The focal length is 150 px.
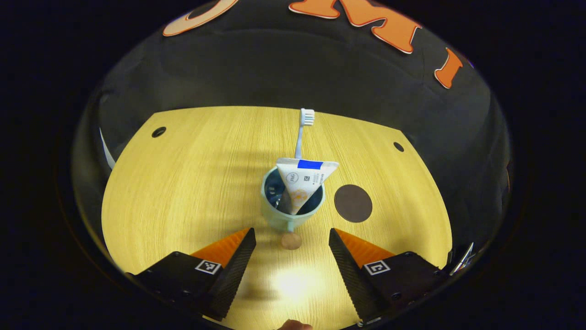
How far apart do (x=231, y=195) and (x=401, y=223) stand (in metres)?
0.427

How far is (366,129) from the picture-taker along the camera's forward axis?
52.7 cm

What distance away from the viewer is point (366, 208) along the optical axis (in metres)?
0.296

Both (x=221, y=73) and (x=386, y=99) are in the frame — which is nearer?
(x=221, y=73)

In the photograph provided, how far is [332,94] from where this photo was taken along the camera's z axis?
1.414ft

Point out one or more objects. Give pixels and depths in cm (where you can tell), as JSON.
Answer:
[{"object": "desktop", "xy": [183, 183], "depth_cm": 26.3}, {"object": "toothpaste", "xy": [303, 182]}, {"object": "coaster", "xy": [353, 203], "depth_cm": 29.9}, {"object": "cup", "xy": [291, 201]}]

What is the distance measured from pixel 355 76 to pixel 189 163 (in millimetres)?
567

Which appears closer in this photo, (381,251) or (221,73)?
(381,251)

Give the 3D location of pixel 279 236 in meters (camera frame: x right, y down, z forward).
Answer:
(-0.023, 0.139, 0.235)

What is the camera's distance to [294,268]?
196mm

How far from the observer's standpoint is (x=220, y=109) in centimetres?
44.6

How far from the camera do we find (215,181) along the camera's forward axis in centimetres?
28.8

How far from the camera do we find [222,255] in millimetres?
83

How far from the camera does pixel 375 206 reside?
305mm

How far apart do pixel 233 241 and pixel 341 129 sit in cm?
48.6

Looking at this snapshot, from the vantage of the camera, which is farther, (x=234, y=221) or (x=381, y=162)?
(x=381, y=162)

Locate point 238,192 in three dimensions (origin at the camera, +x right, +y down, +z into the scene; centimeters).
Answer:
(-11.1, 5.6, 28.4)

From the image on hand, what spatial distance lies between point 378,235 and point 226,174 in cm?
37.7
